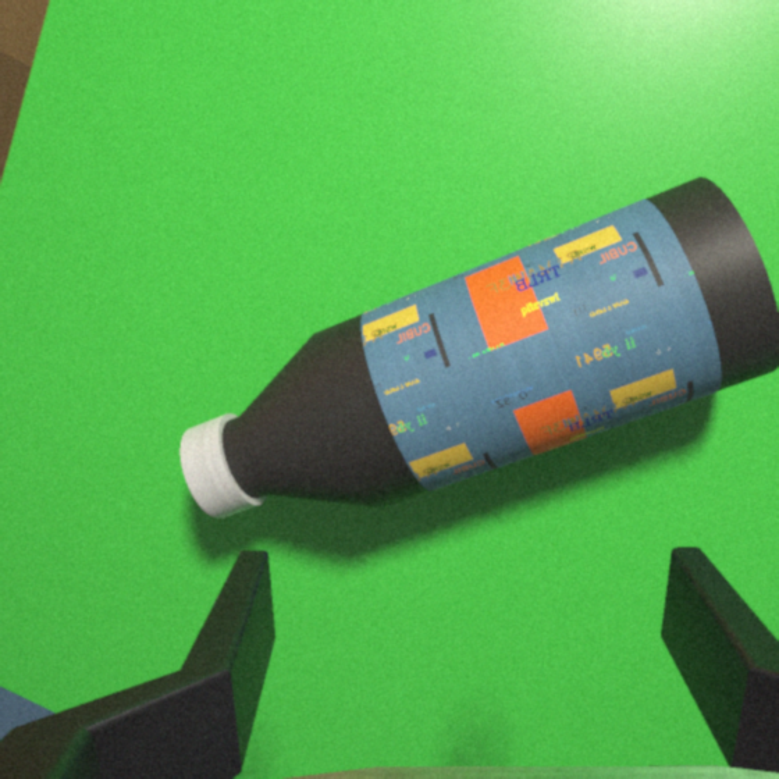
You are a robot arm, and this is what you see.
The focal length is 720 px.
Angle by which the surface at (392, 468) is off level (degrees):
32 degrees
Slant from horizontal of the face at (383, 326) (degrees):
51 degrees
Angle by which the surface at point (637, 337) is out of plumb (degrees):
82 degrees
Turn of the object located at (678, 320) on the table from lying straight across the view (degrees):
22 degrees
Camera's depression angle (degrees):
78 degrees
